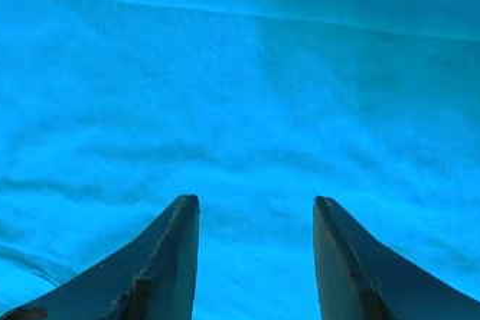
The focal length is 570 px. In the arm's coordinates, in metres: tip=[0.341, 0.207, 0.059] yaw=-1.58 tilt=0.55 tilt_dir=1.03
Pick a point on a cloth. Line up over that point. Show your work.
Cloth: pixel (420, 3)
Spot straight below the gripper: (323, 119)
Gap right in the image ≈ 0.026 m
Gap up in the image ≈ 0.044 m
Image right, in the arm's axes = (cos(yaw), sin(yaw)) = (cos(-1.58), sin(-1.58)) = (-0.009, -1.000)
Image up, in the arm's axes = (-sin(yaw), cos(yaw)) = (1.000, -0.009)
Move = gap right · image right + gap up · image up = 0.026 · (-0.009, -1.000) + 0.044 · (1.000, -0.009) = (0.044, -0.026) m
Goal = tip + move = (0.341, 0.207) + (0.044, -0.026) = (0.385, 0.181) m
Distance to move = √(0.044² + (-0.026)²) = 0.051 m
Lined up already (within 0.02 m)? 0.051 ≥ 0.02, so no
